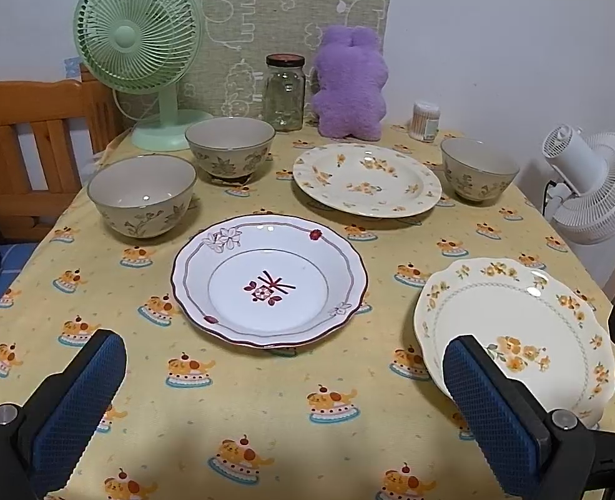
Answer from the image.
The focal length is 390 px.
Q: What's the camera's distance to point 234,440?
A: Around 9.7 in.
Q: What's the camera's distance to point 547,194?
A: Around 29.7 in.
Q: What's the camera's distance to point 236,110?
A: Around 29.8 in.
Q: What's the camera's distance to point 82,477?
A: Around 7.8 in.
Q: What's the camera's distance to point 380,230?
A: Around 18.3 in.
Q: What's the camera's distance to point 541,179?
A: Around 35.5 in.
